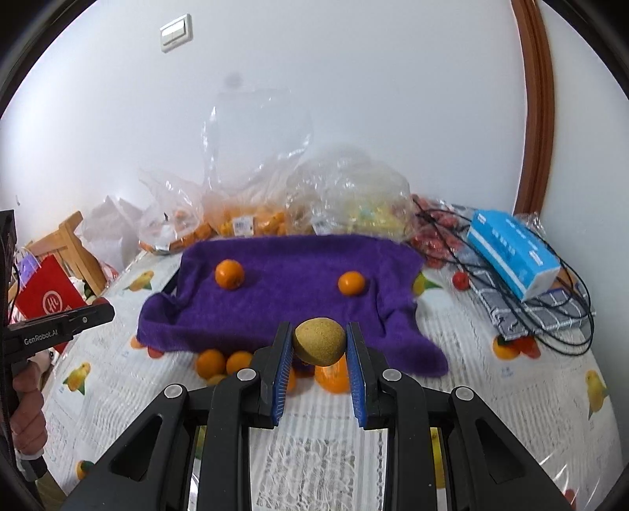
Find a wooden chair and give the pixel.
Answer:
(75, 244)

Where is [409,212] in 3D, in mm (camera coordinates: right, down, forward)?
(126, -77, 316)

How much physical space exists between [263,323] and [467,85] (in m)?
0.57

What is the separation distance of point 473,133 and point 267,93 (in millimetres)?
413

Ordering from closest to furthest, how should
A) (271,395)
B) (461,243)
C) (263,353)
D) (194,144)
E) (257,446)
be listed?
(271,395) → (263,353) → (257,446) → (461,243) → (194,144)

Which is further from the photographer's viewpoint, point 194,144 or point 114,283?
point 194,144

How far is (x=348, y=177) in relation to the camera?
0.830 feet

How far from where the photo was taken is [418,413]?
56 millimetres

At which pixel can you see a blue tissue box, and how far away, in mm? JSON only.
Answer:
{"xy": [511, 248], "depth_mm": 258}

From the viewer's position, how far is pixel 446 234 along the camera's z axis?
35.9cm

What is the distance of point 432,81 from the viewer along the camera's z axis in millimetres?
330

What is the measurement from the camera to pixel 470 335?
0.24m

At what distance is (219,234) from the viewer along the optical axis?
1.611 ft

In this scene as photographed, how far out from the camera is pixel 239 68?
0.35m

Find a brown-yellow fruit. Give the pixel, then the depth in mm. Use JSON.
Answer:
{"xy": [320, 340], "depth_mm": 107}

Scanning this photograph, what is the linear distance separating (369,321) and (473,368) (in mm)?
133

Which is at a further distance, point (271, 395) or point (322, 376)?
point (322, 376)

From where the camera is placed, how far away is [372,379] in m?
0.07

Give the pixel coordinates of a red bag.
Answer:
(46, 298)

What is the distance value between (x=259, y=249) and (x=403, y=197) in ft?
0.80

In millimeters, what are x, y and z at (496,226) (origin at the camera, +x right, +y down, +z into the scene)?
(266, -62, 290)
